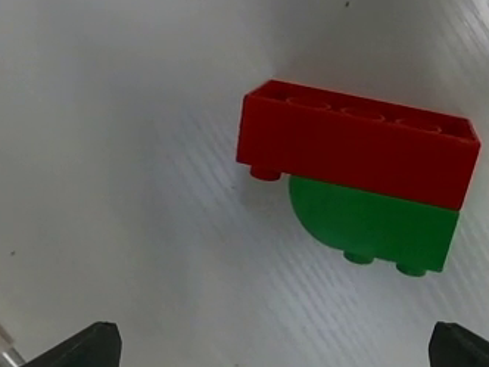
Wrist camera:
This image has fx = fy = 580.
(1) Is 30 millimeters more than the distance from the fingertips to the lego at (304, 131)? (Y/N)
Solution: N
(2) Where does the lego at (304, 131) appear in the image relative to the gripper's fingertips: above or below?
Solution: above
